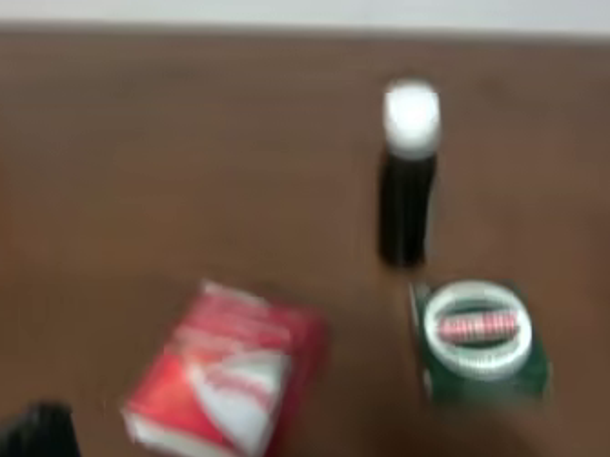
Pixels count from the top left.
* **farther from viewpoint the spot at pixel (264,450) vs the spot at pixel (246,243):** the spot at pixel (246,243)
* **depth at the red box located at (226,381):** 287 mm
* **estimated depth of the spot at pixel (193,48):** 610 mm
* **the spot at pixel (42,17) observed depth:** 676 mm
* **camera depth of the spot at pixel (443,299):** 325 mm
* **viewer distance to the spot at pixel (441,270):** 373 mm
